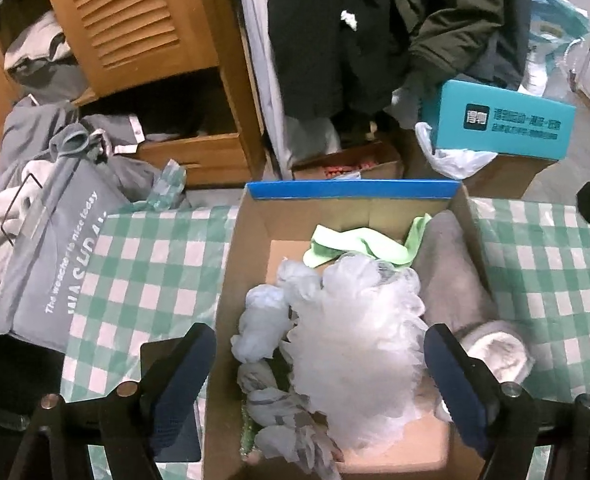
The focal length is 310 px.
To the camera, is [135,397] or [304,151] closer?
[135,397]

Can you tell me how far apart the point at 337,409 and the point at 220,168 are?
2.574 ft

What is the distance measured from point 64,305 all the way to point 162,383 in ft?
1.562

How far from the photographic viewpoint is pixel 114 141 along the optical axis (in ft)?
2.549

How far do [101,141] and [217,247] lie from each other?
642 millimetres

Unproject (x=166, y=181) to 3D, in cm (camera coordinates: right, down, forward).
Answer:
(-27.7, -12.4, 60.1)

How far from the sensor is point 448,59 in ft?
1.292

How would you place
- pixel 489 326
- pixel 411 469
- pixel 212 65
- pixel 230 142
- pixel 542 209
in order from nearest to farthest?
pixel 489 326 < pixel 411 469 < pixel 542 209 < pixel 212 65 < pixel 230 142

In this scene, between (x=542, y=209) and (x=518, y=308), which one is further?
(x=542, y=209)

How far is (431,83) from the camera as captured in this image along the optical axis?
438 mm

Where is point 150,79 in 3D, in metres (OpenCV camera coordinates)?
(-0.357, -0.385, 0.602)

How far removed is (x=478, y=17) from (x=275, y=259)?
0.510 metres

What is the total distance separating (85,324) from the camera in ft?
1.207

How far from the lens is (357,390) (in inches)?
7.47

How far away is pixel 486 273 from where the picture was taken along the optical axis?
8.49 inches

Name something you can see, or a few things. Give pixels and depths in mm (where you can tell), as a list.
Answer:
- white mesh bath pouf [360,346]
- cardboard box [231,286]: 273 mm

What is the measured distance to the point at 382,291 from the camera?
21.4cm

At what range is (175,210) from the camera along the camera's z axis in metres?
0.448
